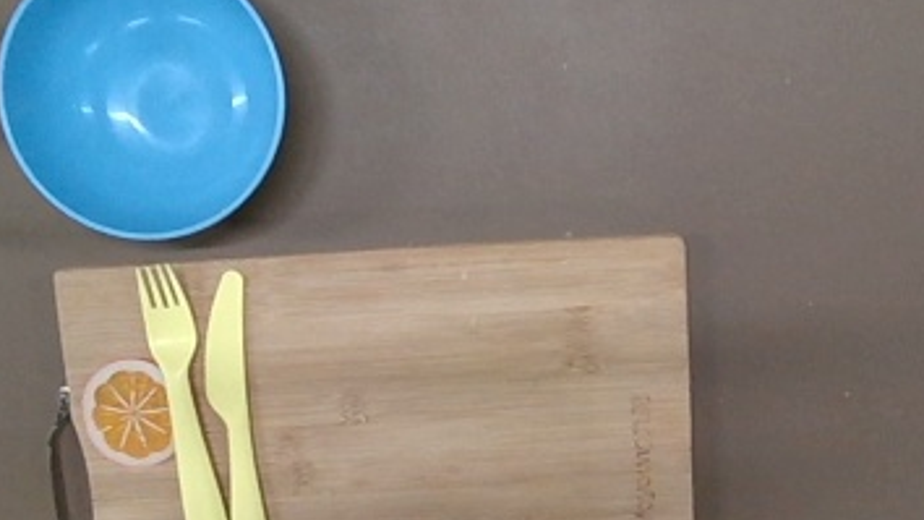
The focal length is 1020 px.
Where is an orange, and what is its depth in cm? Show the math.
Location: (126, 411)
Opposite edges: (119, 361), (132, 462)
Span in the image = √((132 − 119)² + (462 − 361)²) = 102 px
True span ≈ 5.5 cm
Distance from the camera = focal length × true span / span in the image = 1020 × 5.5 / 102 = 55.0 cm
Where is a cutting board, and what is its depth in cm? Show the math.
Location: (476, 414)
Opposite edges: (91, 480), (690, 448)
Span in the image = √((690 − 91)² + (480 − 448)²) = 600 px
True span ≈ 32.2 cm
Distance from the camera = focal length × true span / span in the image = 1020 × 32.2 / 600 = 54.7 cm
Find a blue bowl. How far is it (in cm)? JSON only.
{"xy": [139, 66], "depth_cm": 50.3}
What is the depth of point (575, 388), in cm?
53.7
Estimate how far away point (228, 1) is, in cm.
47.3
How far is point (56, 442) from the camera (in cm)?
54.9
